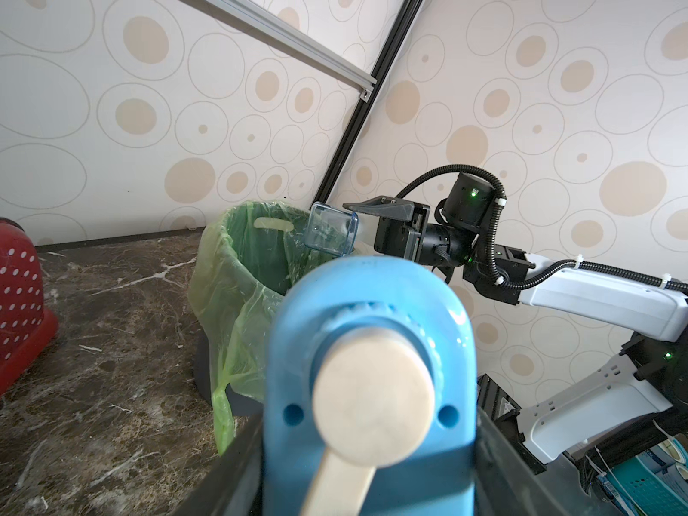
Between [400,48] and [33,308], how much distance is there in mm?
885

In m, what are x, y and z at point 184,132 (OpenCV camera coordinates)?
(-0.302, -0.225, 0.578)

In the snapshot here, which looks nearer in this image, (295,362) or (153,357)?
(295,362)

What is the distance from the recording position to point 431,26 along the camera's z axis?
2.386 feet

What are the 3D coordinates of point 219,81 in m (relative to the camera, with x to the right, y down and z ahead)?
(-0.229, -0.309, 0.560)

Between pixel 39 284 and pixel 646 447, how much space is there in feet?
3.677

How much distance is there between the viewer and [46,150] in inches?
18.02

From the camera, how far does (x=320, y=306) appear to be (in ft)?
0.239

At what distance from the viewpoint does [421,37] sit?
0.746 metres

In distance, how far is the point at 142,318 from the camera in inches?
19.02

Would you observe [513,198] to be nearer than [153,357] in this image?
No

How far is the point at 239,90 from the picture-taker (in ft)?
1.960

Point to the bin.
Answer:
(244, 264)

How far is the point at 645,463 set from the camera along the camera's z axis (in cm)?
64.0

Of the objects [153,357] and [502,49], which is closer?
[153,357]

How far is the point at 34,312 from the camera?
14.05 inches

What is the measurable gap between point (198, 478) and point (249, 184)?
0.769 m

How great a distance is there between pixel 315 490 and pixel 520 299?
1.270 ft

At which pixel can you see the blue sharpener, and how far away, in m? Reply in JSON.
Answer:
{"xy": [369, 309], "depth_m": 0.070}
